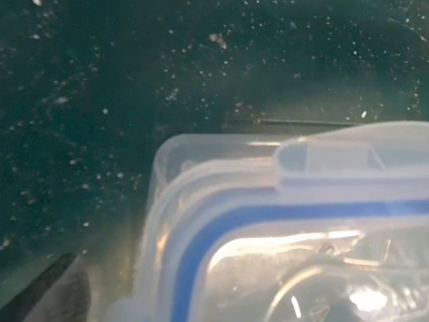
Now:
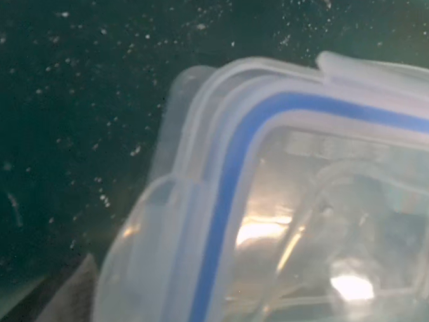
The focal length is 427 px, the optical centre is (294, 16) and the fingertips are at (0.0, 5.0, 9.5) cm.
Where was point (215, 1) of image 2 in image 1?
[75, 69]
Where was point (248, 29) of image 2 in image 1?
[123, 92]
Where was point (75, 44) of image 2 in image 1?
out of view
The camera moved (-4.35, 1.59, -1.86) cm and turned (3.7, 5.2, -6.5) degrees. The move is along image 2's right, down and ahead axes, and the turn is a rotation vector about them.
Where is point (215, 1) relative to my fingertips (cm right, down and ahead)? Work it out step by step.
Same point in image 1: (75, 69)
Lens distortion: small
Corrected for the turn = (75, 69) rotated by (-3.7, -5.2, 6.5) degrees = (15, 72)
Parallax in x = 15 − 215 = -200 px
Pixels from centre = 15 − 294 = -279 px
Depth = (focal length × move right − pixels from centre × move ahead) ÷ parallax = (427 × (-4.35) − (-279) × (-1.86)) ÷ (-200) = (-1857.45 − 518.94) ÷ (-200) = -2376.39 ÷ (-200) = 11.9 cm
Right of the camera = (x − centre x) × depth ÷ focal length = (215 − 294) × 11.9 ÷ 427 = -2.2 cm
Down from the camera = (y − centre y) × depth ÷ focal length = (1 − 16) × 11.9 ÷ 427 = -0.4 cm
Offset = (right, down, depth) − fingertips = (-2.2, -0.4, 11.9) − (0.0, 5.0, 9.5) = (-2.2, -5.4, 2.4) cm
Would closing now pinch that exact spot? no
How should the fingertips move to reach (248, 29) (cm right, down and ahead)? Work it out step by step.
Same point in image 1: (123, 92)
Lens distortion: small
Corrected for the turn = (123, 92) rotated by (-3.7, -5.2, 6.5) degrees = (64, 101)
Parallax in x = 64 − 248 = -184 px
Pixels from centre = 64 − 294 = -230 px
Depth = (focal length × move right − pixels from centre × move ahead) ÷ parallax = (427 × (-4.35) − (-230) × (-1.86)) ÷ (-184) = (-1857.45 − 427.8) ÷ (-184) = -2285.25 ÷ (-184) = 12.4 cm
Right of the camera = (x − centre x) × depth ÷ focal length = (248 − 294) × 12.4 ÷ 427 = -1.3 cm
Down from the camera = (y − centre y) × depth ÷ focal length = (29 − 16) × 12.4 ÷ 427 = 0.4 cm
Offset = (right, down, depth) − fingertips = (-1.3, 0.4, 12.4) − (0.0, 5.0, 9.5) = (-1.3, -4.6, 2.9) cm
Would closing now pinch that exact spot? no
